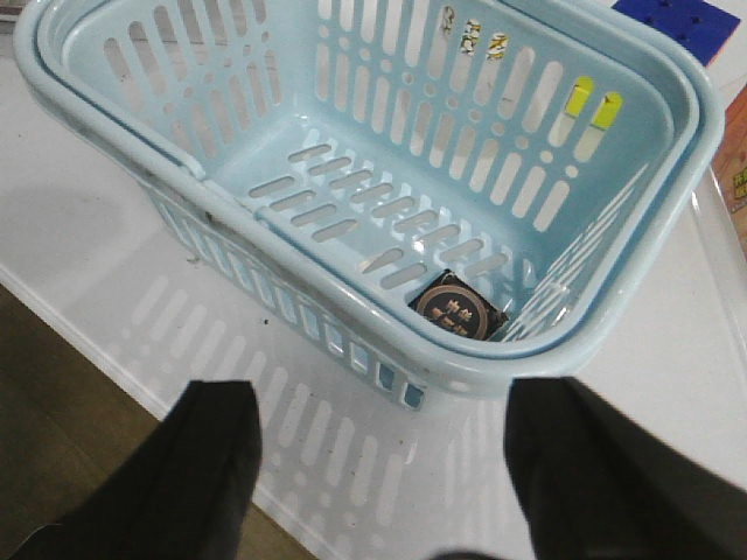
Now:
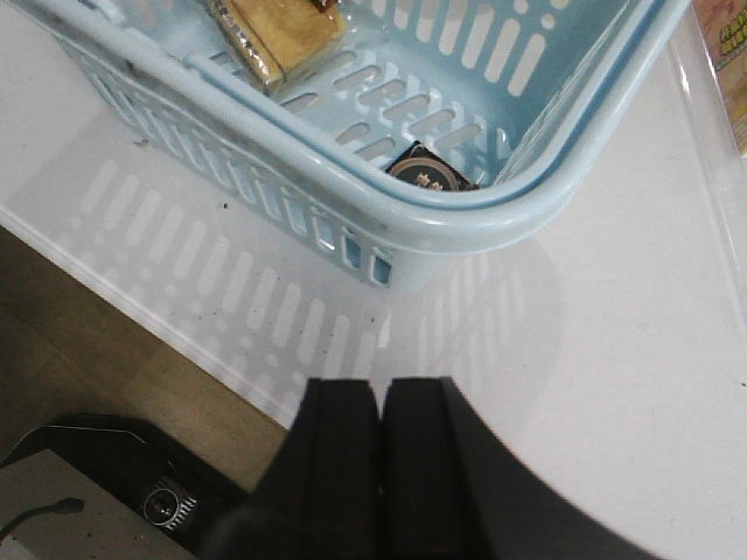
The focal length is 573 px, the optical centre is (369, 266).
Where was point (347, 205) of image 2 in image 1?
[392, 349]
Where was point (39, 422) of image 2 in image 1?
[47, 519]
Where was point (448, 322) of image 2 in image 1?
[476, 448]
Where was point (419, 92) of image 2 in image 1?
[450, 223]
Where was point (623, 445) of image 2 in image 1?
out of view
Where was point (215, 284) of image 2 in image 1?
hidden
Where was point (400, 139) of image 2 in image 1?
[432, 265]
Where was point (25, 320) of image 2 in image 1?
[46, 410]
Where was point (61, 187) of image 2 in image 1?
[116, 298]
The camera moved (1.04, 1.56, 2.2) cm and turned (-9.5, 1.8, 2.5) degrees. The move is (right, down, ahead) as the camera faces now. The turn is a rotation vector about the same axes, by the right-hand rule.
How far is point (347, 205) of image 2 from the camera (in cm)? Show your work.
Same point in image 1: (392, 349)
Lens distortion: small
Corrected for the turn = (392, 349) rotated by (9.5, -1.8, -2.5) degrees = (375, 253)
Disparity in y = 253 - 205 = 48 px
Pixels from centre = 253 - 266 = -13 px
Depth = (focal length × move down - pixels from centre × move ahead) / disparity = (573 × 1.56 - (-13) × 2.2) / 48 = (893.88 - (-28.6)) / 48 = 922.48 / 48 = 19.2 cm
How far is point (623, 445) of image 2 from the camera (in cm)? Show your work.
Same point in image 1: out of view, so can't triangulate
Estimated depth ≈ 35.6 cm
